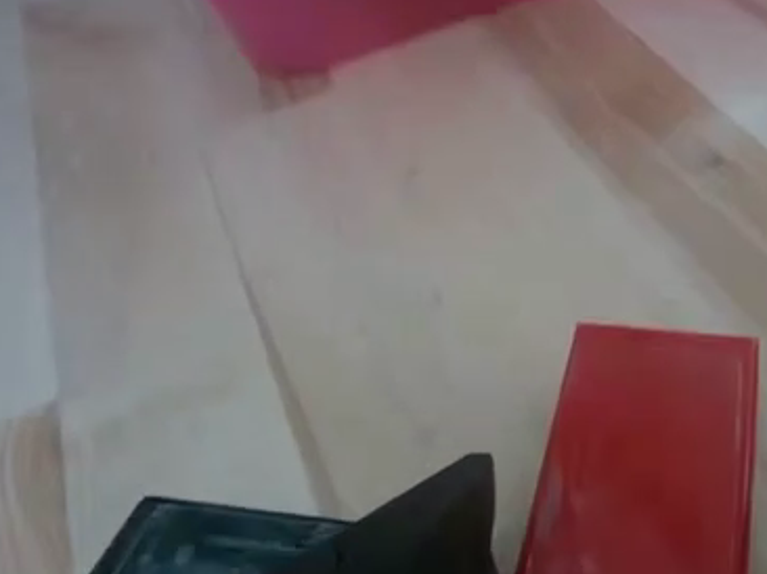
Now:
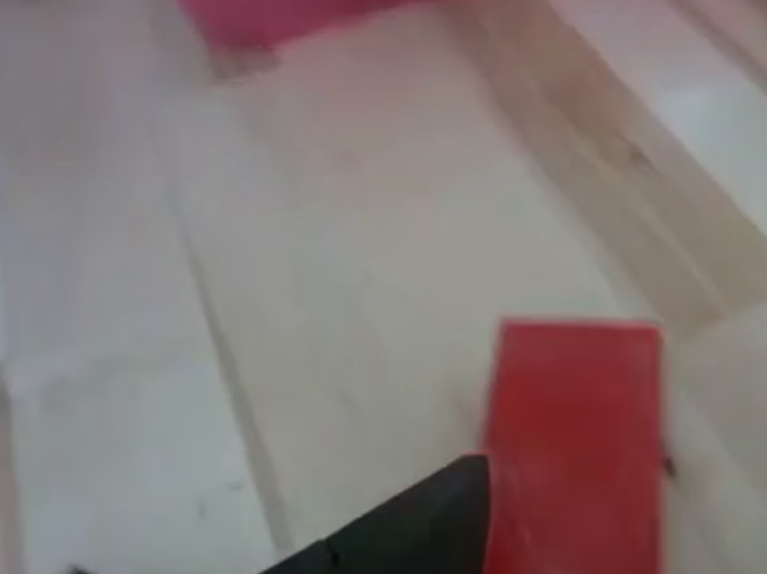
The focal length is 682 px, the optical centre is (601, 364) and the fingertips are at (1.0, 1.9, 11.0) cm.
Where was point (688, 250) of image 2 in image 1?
out of view
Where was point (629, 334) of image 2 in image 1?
[719, 343]
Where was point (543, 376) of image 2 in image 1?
[617, 388]
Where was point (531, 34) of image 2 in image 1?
[591, 44]
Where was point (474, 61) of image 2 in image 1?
[534, 74]
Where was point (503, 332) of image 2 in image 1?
[575, 340]
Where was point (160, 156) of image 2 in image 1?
[213, 185]
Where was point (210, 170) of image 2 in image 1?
[264, 197]
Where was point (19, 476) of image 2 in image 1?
[70, 523]
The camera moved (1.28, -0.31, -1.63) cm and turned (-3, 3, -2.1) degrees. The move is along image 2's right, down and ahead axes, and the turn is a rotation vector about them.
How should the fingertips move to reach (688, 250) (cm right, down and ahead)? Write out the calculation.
Same point in image 1: out of view, so can't triangulate
Estimated depth: about 17.5 cm
Right of the camera = (x - centre x) * depth / focal length = (688 - 601) * 17.5 / 682 = 2.2 cm
Down from the camera = (y - centre y) * depth / focal length = (250 - 364) * 17.5 / 682 = -2.9 cm
From the fingertips = (right, down, depth) - fingertips = (2.2, -2.9, 17.5) - (1.0, 1.9, 11.0) = (1.2, -4.8, 6.5) cm
Would closing now pinch that exact spot? no
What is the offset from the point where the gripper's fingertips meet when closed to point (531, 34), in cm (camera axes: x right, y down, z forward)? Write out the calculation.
Same point in image 1: (591, 44)
Lens distortion: small
With the camera's turn undone = (591, 44) rotated by (3, -3, 2.1) degrees = (567, -2)
Shift in x = 567 - 531 = 36 px
Pixels from centre = 567 - 601 = -34 px
Depth = (focal length * move right - pixels from centre * move ahead) / shift = (682 * 1.28 - (-34) * (-1.63)) / 36 = (872.96 - 55.42) / 36 = 817.54 / 36 = 22.7 cm
Right of the camera = (x - centre x) * depth / focal length = (531 - 601) * 22.7 / 682 = -2.3 cm
Down from the camera = (y - centre y) * depth / focal length = (34 - 364) * 22.7 / 682 = -11.0 cm
From the fingertips = (right, down, depth) - fingertips = (-2.3, -11.0, 22.7) - (1.0, 1.9, 11.0) = (-3.3, -12.9, 11.7) cm
Would closing now pinch that exact spot? no
